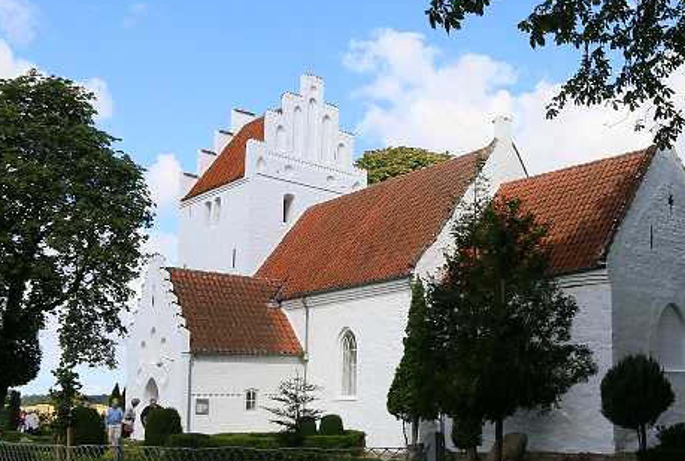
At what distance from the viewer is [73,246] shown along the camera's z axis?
96.8 ft

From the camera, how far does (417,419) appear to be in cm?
2122

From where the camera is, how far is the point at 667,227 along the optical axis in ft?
71.1

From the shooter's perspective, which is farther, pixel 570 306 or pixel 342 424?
pixel 342 424

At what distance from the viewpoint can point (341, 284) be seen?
85.2 feet

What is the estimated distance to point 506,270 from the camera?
666 inches

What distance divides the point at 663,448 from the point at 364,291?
1058 centimetres

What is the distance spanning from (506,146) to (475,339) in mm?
10885

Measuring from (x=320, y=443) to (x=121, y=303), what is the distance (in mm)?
13261

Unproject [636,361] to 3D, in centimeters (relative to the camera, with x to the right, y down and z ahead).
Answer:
(593, 265, 1745)

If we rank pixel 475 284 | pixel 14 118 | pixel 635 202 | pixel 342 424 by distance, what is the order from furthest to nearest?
pixel 14 118, pixel 342 424, pixel 635 202, pixel 475 284

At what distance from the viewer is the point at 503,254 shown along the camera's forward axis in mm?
17022

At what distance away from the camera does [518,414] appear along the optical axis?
20.8 metres

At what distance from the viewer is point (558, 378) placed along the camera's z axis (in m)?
17.1

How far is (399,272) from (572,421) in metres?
6.28

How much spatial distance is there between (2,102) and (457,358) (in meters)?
21.4

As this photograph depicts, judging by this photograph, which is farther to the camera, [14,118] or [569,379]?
[14,118]

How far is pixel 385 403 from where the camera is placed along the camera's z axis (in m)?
23.9

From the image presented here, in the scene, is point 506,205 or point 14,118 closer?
point 506,205

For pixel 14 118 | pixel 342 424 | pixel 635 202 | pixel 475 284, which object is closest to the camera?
pixel 475 284

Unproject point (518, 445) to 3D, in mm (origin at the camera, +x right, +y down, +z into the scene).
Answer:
(4067, 4961, 19998)

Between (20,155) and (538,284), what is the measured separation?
19842 millimetres

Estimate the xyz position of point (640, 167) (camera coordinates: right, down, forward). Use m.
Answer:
(7.45, -1.57, 21.49)
